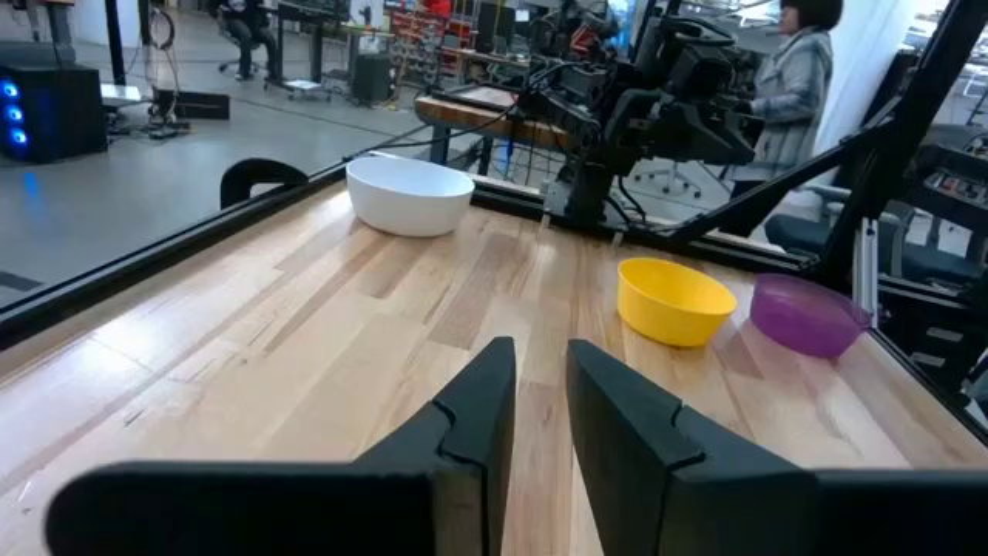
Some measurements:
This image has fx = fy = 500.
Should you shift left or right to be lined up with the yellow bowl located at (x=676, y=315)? Should be right.
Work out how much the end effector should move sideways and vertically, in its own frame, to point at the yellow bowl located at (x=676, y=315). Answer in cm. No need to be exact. You'd move 15 cm to the right and 13 cm down.
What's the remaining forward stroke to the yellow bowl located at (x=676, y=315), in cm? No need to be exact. I'd say 33 cm.
